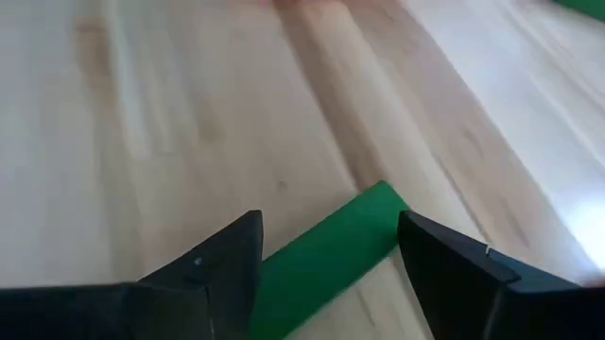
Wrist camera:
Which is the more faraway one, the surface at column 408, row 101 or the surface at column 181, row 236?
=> surface at column 408, row 101
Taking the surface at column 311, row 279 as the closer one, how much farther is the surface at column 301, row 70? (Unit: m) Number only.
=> 0.049
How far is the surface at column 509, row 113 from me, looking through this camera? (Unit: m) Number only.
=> 0.163
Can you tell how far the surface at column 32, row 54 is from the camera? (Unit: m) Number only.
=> 0.139
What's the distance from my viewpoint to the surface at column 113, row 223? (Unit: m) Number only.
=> 0.112
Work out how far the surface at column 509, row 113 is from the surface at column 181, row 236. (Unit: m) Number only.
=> 0.171
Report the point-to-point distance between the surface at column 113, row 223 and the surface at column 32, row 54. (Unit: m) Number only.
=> 0.095
